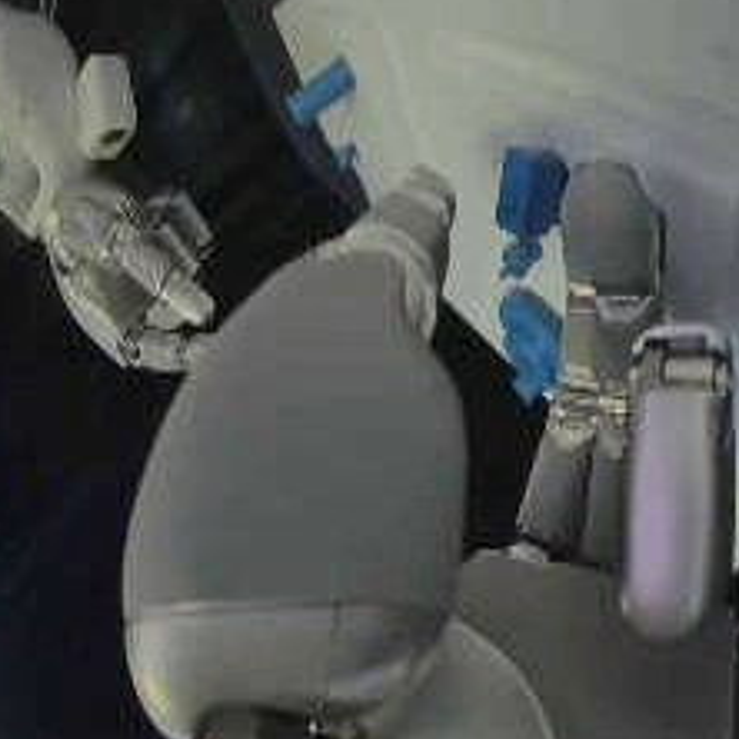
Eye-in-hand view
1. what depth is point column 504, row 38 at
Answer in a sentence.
From the lens, point column 504, row 38 is about 12.0 centimetres away.
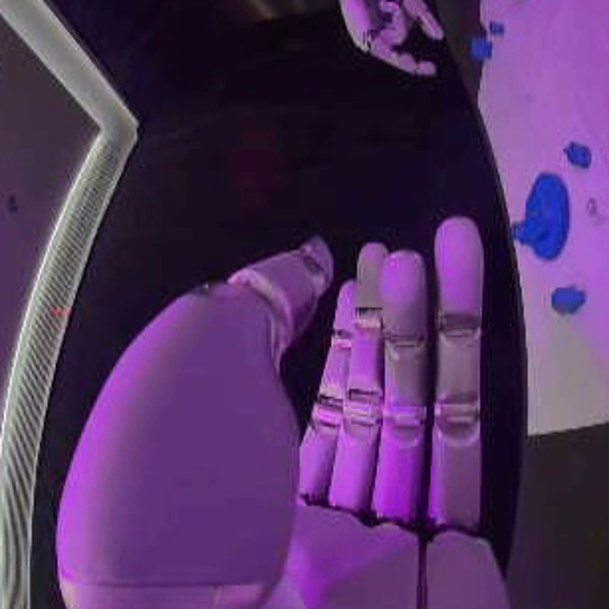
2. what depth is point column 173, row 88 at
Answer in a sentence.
From the lens, point column 173, row 88 is about 132.3 centimetres away.
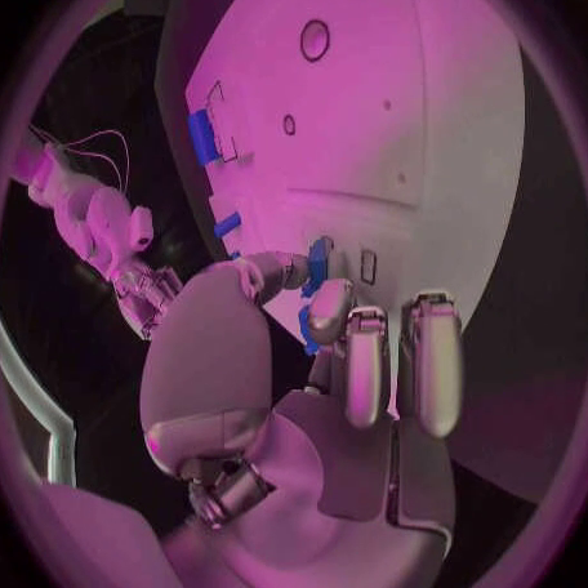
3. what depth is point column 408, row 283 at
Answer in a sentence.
From the lens, point column 408, row 283 is about 10.2 centimetres away.
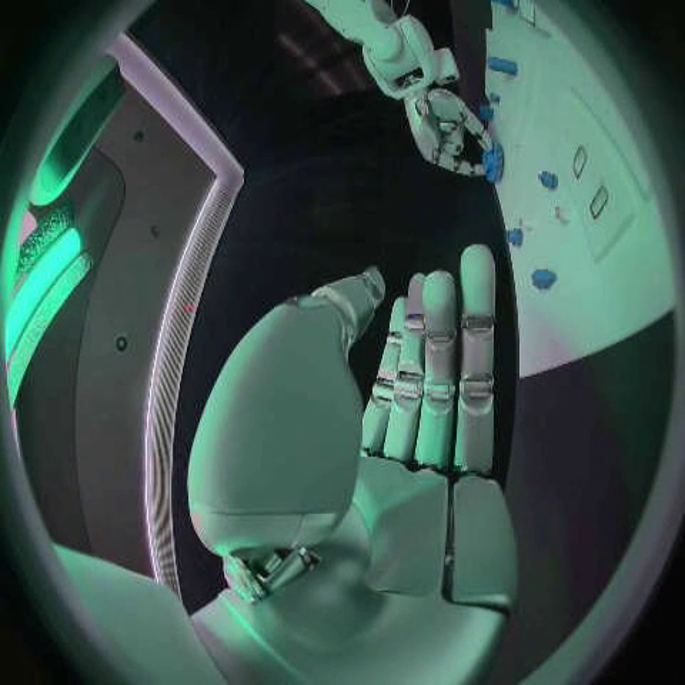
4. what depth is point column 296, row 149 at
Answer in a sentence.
From the lens, point column 296, row 149 is about 110.0 centimetres away.
